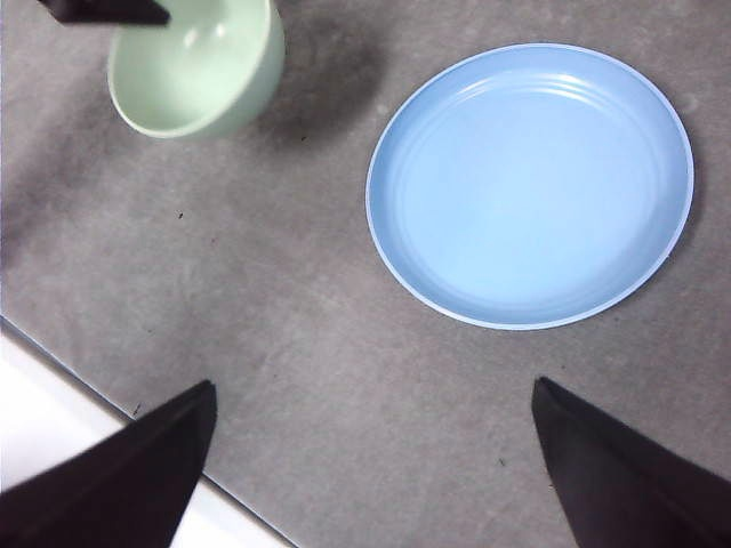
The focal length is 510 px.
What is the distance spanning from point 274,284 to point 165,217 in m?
0.13

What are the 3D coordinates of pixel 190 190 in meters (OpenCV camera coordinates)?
(-0.157, -0.070, 0.439)

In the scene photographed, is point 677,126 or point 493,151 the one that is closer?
point 677,126

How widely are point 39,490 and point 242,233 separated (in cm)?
34.4

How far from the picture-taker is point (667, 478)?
0.08 metres

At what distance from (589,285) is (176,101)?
31.9 cm

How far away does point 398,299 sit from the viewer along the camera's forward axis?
35.6cm

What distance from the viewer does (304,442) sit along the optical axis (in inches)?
13.48

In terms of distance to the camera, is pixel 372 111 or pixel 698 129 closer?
pixel 698 129

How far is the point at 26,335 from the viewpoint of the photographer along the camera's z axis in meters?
0.44

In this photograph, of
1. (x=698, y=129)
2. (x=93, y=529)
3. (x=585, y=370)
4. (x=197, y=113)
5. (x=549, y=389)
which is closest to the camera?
(x=93, y=529)

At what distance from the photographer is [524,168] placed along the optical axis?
1.163 feet

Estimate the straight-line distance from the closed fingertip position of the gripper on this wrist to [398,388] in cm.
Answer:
21.8

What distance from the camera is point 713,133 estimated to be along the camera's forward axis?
1.080 ft

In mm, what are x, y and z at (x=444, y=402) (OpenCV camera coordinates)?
(44, 82, 325)

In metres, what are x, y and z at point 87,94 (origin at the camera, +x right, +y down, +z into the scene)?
(-0.288, -0.179, 0.518)

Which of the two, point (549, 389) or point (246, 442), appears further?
point (246, 442)

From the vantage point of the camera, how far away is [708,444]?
0.911 ft

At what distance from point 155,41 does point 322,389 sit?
283 mm

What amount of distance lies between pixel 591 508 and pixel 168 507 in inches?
3.15

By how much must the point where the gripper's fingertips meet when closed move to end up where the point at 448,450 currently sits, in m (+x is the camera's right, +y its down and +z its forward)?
(0.044, 0.079, 0.192)

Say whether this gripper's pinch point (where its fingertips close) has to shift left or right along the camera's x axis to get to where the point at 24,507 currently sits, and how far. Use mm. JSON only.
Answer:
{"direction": "left", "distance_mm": 50}

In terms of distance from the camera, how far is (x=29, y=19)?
0.59 meters

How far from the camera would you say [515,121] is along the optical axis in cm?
36.8

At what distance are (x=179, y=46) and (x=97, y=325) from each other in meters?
0.23

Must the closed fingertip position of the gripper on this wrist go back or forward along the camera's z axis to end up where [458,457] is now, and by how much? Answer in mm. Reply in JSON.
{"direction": "forward", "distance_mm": 189}

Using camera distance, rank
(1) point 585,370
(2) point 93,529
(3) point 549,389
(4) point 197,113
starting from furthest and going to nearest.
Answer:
(4) point 197,113
(1) point 585,370
(3) point 549,389
(2) point 93,529
